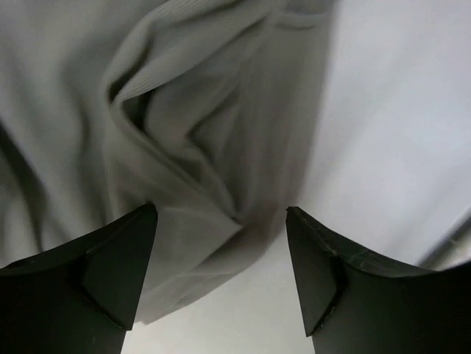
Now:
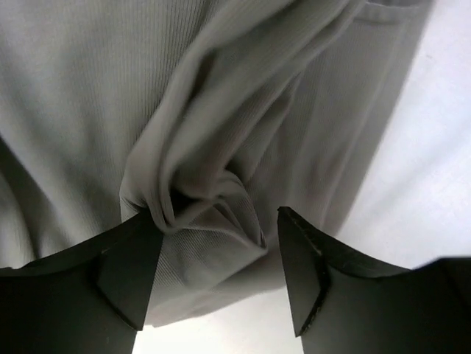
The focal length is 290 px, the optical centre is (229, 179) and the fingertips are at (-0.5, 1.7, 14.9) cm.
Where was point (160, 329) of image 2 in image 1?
[149, 327]
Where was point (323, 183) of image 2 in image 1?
[279, 160]
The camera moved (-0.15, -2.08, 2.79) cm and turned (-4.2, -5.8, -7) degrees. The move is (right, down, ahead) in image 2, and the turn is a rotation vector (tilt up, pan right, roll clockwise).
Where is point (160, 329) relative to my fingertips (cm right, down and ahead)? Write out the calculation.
Same point in image 1: (149, 327)
Lens distortion: small
With the camera's turn undone = (149, 327) rotated by (4.2, 5.8, 7) degrees = (167, 290)
Disparity in y = 290 - 329 = -39 px
Pixels from centre = 290 - 179 = 111 px
Depth = (focal length * move down - pixels from centre * move ahead) / disparity = (290 * (-2.08) - 111 * 2.79) / (-39) = (-603.2 - 309.69) / (-39) = -912.89 / (-39) = 23.4 cm
Right of the camera ≈ -5.7 cm
Down from the camera ≈ 12.2 cm
Offset = (right, down, depth) - fingertips = (-5.7, 12.2, 23.4) - (-0.5, 1.7, 14.9) = (-5.2, 10.5, 8.5) cm
Would closing now pinch that exact spot? no
